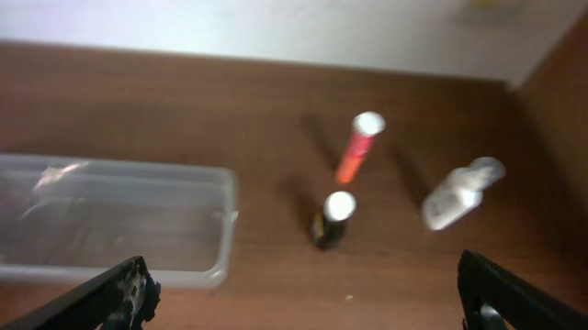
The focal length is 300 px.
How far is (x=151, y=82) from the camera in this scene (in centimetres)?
57.6

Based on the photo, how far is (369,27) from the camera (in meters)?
0.59

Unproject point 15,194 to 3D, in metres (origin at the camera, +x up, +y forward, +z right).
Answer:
(-0.043, 0.406, -0.380)

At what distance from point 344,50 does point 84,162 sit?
1.679ft

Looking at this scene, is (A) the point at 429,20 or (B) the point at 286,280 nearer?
(B) the point at 286,280

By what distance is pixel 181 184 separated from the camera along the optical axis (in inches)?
15.54

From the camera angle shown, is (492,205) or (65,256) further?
(492,205)

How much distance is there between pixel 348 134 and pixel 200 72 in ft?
1.06

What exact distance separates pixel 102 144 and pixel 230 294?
327 mm

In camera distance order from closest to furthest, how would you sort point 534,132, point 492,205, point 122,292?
point 122,292, point 492,205, point 534,132

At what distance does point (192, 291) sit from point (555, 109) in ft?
2.42

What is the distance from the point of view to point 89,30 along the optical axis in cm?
59.1

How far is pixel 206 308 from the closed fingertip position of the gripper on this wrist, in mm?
329

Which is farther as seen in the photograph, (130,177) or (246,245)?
(246,245)

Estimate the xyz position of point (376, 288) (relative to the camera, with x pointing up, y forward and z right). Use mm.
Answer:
(-169, 403, 115)

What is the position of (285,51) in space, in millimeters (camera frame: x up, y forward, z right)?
(239, 633, -13)

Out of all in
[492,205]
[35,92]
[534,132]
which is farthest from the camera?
[534,132]

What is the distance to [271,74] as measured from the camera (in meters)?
0.62

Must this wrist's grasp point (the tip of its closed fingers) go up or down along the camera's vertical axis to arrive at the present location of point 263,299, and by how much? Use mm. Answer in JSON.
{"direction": "down", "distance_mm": 140}

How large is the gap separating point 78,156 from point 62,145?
1.48 inches

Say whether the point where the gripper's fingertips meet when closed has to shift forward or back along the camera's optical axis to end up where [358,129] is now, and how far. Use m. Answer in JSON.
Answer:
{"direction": "forward", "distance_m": 0.293}

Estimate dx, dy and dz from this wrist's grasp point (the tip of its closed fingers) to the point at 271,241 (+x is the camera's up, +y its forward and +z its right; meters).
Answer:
(-0.076, 0.331, -0.028)

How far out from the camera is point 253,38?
23.89 inches

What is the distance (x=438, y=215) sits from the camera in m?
0.44

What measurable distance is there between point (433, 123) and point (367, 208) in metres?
0.25

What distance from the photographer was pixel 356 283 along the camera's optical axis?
1.326 feet

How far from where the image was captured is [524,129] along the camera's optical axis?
0.60 m
